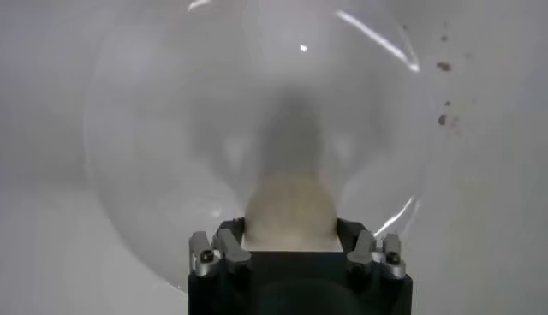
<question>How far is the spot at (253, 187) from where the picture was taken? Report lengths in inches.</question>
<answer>10.6</answer>
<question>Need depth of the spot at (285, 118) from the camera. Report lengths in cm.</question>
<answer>27.3</answer>
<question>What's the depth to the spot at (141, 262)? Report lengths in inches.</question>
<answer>10.3</answer>
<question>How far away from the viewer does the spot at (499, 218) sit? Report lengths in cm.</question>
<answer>29.6</answer>
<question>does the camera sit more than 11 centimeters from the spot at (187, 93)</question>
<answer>yes</answer>
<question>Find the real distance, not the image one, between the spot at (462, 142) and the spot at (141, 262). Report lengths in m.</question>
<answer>0.338</answer>
